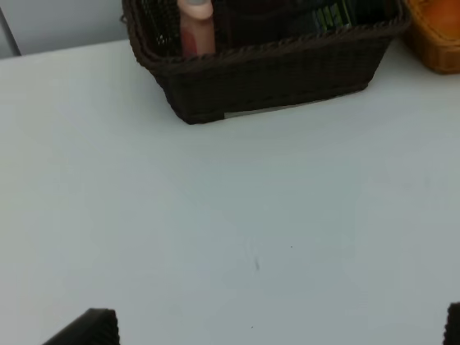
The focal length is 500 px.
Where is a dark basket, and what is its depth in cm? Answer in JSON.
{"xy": [270, 77], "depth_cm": 53.8}
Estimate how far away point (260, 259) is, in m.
0.466
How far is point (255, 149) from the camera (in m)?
0.551
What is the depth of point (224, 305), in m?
0.437
